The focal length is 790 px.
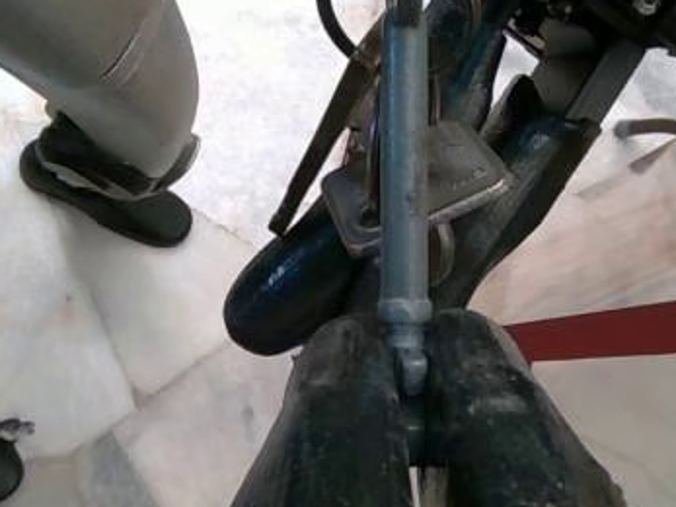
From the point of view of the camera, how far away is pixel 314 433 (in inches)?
2.61

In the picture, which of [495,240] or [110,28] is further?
[110,28]

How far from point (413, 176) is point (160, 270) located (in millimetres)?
786

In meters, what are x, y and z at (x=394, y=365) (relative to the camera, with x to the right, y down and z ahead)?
(0.006, 0.012, 0.084)

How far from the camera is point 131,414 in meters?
0.813

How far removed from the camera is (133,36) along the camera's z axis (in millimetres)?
376

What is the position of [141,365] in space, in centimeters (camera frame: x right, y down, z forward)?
(-20.5, 11.8, 82.7)

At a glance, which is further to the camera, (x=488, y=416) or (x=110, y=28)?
(x=110, y=28)

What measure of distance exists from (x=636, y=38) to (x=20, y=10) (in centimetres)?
26.0

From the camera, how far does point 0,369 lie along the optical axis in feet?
2.587

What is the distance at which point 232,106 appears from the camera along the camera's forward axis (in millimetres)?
921

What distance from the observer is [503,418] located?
0.224 ft

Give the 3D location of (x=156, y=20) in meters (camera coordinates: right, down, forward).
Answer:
(-0.086, -0.110, 0.387)

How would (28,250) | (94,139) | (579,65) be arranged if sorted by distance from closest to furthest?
1. (579,65)
2. (94,139)
3. (28,250)

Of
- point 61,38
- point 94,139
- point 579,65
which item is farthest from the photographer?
point 94,139

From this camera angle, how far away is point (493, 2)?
14.9 centimetres

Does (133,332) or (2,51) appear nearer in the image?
(2,51)

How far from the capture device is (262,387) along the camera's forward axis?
856 mm

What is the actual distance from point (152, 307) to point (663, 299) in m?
0.677

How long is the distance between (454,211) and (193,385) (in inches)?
29.47

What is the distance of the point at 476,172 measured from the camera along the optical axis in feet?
0.414

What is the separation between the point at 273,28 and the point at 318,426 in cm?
93.7
